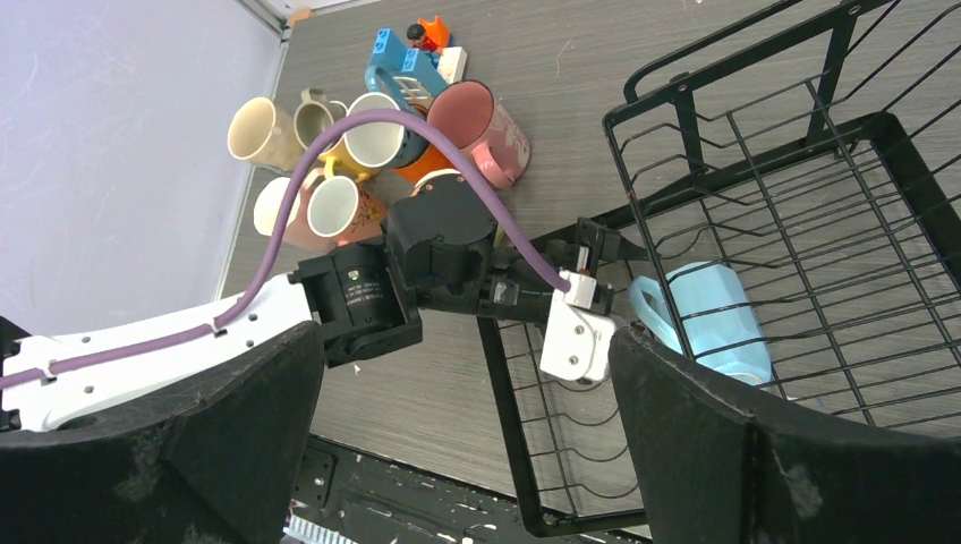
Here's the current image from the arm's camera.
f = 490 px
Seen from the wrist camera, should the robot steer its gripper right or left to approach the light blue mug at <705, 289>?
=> right
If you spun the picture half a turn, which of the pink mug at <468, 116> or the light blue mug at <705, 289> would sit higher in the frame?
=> the light blue mug
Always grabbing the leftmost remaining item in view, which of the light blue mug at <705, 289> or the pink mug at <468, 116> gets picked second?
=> the light blue mug
